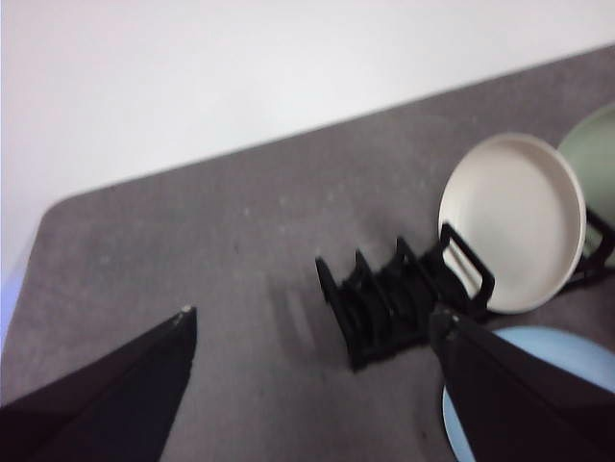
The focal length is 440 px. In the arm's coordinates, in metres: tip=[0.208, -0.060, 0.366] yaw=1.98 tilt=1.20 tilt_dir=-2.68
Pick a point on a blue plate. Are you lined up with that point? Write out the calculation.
Blue plate: pixel (567, 350)
Where the gripper would land if lowered straight down: below the picture
Offset right in the picture ≈ 0.226 m
Offset up in the picture ≈ 0.185 m
Picture right, in the arm's axes = (cos(yaw), sin(yaw)) = (cos(1.98), sin(1.98)) = (-0.398, 0.917)
Picture up, in the arm's axes = (-sin(yaw), cos(yaw)) = (-0.917, -0.398)
Move = offset right * picture right + offset up * picture up = 0.226 * (-0.398, 0.917) + 0.185 * (-0.917, -0.398) = (-0.260, 0.134) m
Goal = tip + move = (0.208, -0.060) + (-0.260, 0.134) = (-0.052, 0.074) m
Distance to move = sqrt((-0.260)^2 + 0.134^2) = 0.292 m
Lined up (within 0.02 m)? 0.292 >= 0.02, so no
